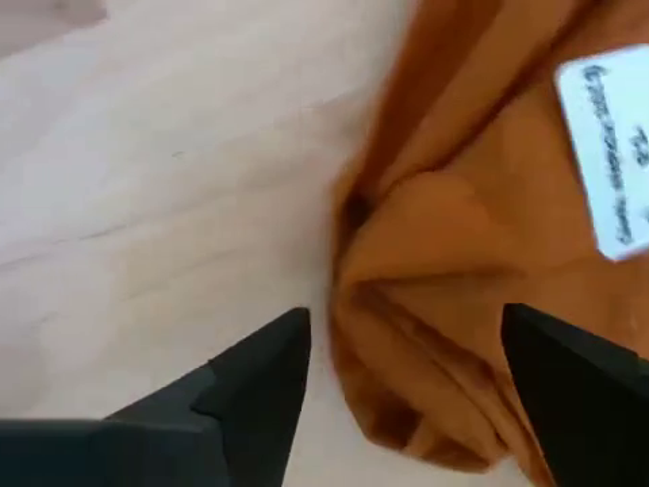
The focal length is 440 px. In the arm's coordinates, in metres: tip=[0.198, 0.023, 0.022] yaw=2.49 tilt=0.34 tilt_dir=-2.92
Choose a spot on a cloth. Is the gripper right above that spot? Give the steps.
Cloth: at (464, 236)
Where the gripper would land: (393, 310)
Offset right in the picture ≈ 0.016 m
Offset up in the picture ≈ 0.021 m
Picture right, in the arm's axes = (cos(yaw), sin(yaw)) = (cos(2.49), sin(2.49)) = (-0.795, 0.606)
Picture up, in the arm's axes = (-sin(yaw), cos(yaw)) = (-0.606, -0.795)
Move = offset right * picture right + offset up * picture up = 0.016 * (-0.795, 0.606) + 0.021 * (-0.606, -0.795) = (-0.025, -0.007) m
Goal = tip + move = (0.198, 0.023) + (-0.025, -0.007) = (0.173, 0.016) m
Distance to move = sqrt((-0.025)^2 + (-0.007)^2) = 0.026 m
Lined up (within 0.02 m)? 0.026 >= 0.02, so no
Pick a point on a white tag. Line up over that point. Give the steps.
White tag: at (617, 85)
Where the gripper would land: (393, 310)
Offset right in the picture ≈ 0.054 m
Offset up in the picture ≈ 0.059 m
Picture right, in the arm's axes = (cos(yaw), sin(yaw)) = (cos(2.49), sin(2.49)) = (-0.795, 0.606)
Picture up, in the arm's axes = (-sin(yaw), cos(yaw)) = (-0.606, -0.795)
Move = offset right * picture right + offset up * picture up = 0.054 * (-0.795, 0.606) + 0.059 * (-0.606, -0.795) = (-0.079, -0.014) m
Goal = tip + move = (0.198, 0.023) + (-0.079, -0.014) = (0.119, 0.009) m
Distance to move = sqrt((-0.079)^2 + (-0.014)^2) = 0.080 m
Lined up to begin with (within 0.02 m)? 0.080 >= 0.02, so no
